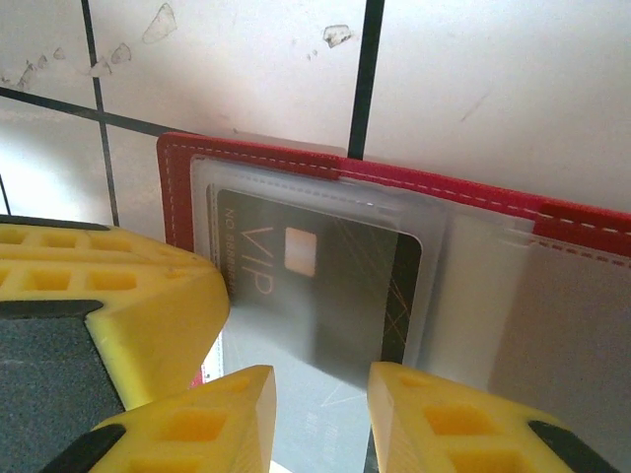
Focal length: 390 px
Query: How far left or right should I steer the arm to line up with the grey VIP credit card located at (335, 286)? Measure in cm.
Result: Right: 0.3 cm.
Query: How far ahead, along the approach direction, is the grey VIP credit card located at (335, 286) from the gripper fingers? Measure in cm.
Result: 1.3 cm.
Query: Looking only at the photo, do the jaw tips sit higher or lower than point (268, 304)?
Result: Lower.
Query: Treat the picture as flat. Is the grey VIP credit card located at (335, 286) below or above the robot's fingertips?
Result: Above.
